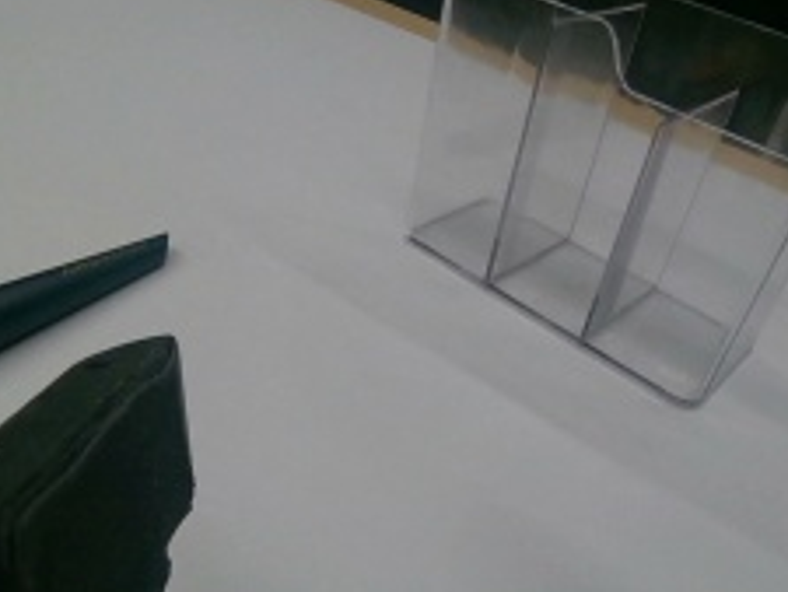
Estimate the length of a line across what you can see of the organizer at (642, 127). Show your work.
Actual span: about 11.5 cm
Opposite edges: (519, 304), (687, 0)
Span in pixels = sqrt((687 - 519)^2 + (304 - 0)^2) = 347 px
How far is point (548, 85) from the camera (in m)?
0.226
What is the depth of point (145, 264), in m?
0.244
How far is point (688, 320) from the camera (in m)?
0.229
